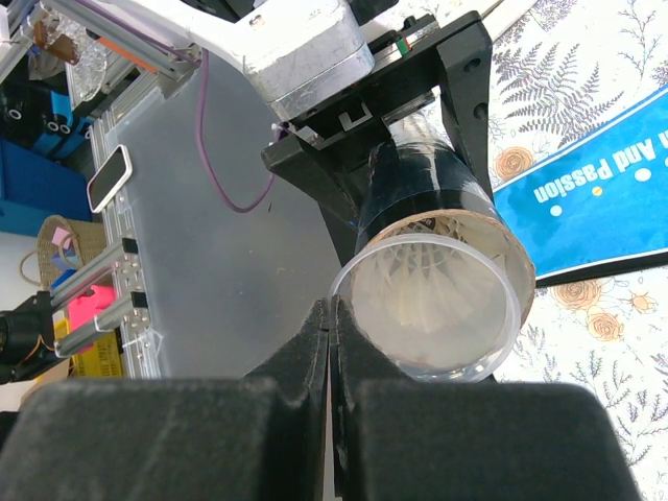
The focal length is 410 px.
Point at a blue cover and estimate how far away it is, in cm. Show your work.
Position in the image: (590, 208)
Edge pixels: (578, 141), (648, 257)
Apparent span = √((648 − 578)² + (257 − 141)²) = 135 px
True span ≈ 12.6 cm
Distance from the camera = focal length × true span ÷ apparent span = 410 × 12.6 ÷ 135 = 38.3 cm
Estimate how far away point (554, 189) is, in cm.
40.4
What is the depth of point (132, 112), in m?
0.833
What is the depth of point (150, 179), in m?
0.769
